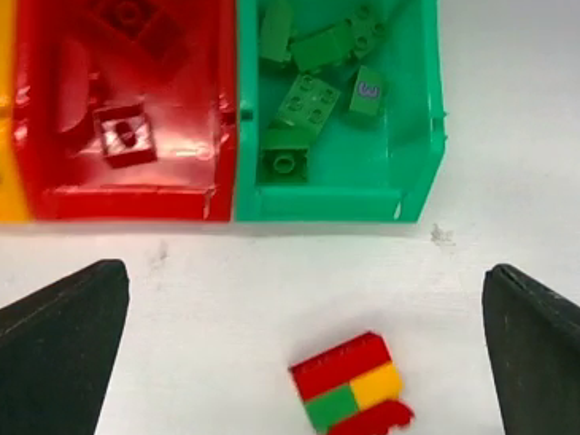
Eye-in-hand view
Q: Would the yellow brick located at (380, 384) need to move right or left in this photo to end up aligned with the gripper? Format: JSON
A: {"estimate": "left"}
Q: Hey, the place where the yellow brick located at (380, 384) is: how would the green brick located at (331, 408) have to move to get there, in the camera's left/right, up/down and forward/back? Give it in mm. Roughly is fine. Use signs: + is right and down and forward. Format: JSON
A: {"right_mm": 31, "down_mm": -13, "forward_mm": 7}
